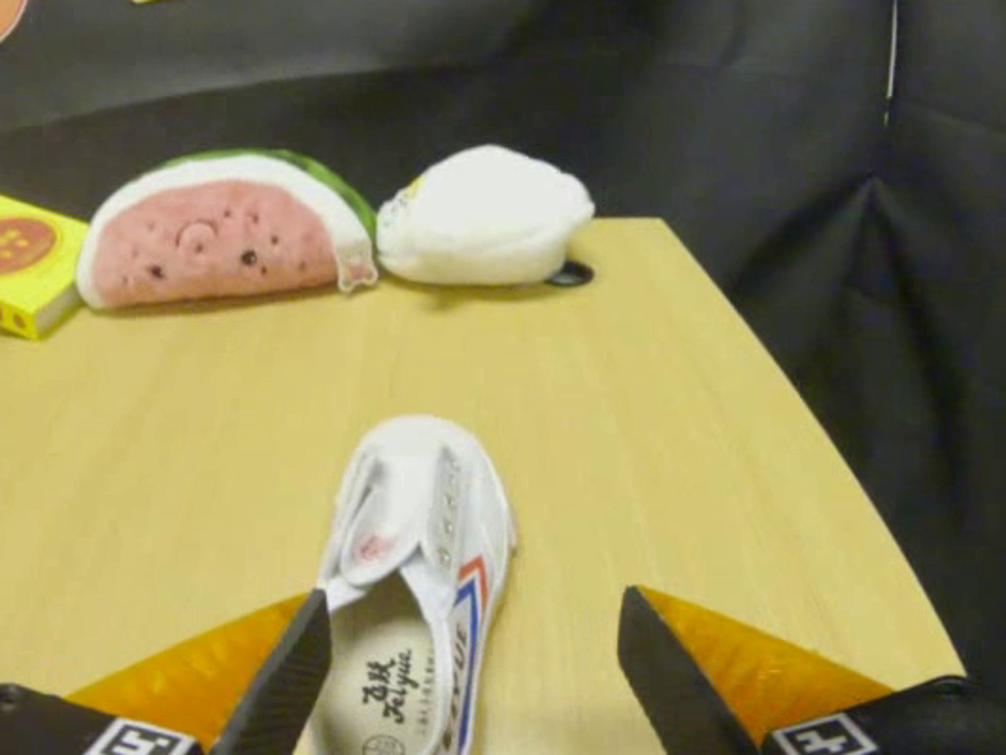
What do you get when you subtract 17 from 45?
Subtracting 17 from 45 gives 28.
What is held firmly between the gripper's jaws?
Nothing, the jaws are open
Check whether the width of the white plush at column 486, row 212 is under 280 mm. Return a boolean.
True
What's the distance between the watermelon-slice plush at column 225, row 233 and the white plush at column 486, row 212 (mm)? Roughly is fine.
229 mm
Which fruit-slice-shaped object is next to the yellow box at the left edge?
The watermelon slice
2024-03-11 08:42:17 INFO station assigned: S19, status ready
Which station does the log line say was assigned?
Station S19
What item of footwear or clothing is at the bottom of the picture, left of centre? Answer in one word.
Shoe
